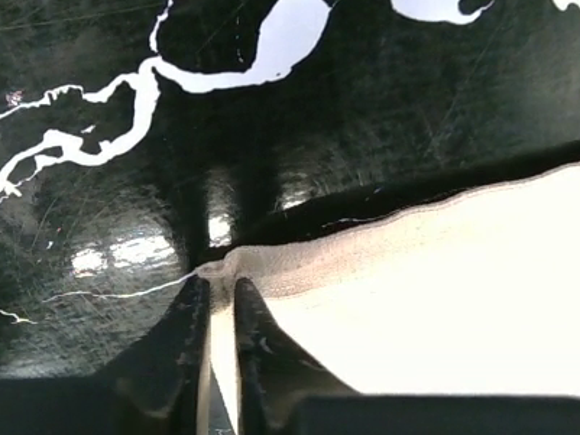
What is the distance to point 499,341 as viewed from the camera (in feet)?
0.551

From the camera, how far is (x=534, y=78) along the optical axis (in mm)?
126

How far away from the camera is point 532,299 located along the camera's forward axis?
0.159m

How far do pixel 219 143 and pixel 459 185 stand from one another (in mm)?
59

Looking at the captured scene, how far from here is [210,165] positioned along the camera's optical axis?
5.04 inches

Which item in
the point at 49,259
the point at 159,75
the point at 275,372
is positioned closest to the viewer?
the point at 275,372

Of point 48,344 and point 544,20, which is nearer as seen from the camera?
point 544,20

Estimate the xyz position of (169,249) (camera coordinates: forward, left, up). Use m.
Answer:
(0.141, 0.031, -0.008)

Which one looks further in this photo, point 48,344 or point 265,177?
point 48,344

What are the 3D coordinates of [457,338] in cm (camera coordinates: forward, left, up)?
(16.6, -4.7, -3.5)

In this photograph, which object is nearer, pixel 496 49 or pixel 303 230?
pixel 496 49

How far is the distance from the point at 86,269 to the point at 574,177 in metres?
0.122

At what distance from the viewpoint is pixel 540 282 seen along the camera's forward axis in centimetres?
15.5

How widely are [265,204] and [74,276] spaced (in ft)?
0.177

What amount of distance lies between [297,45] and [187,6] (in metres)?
0.023

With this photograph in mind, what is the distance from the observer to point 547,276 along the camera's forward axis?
15.4cm

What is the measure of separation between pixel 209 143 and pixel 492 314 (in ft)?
0.304

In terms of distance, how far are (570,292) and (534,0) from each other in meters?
0.081

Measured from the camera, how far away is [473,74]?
12.3 cm

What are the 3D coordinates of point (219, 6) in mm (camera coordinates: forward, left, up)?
(108, 14, 41)

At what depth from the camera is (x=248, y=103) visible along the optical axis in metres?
0.120

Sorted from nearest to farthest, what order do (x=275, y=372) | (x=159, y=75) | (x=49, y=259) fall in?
(x=275, y=372) < (x=159, y=75) < (x=49, y=259)

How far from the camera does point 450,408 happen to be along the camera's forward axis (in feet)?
0.112
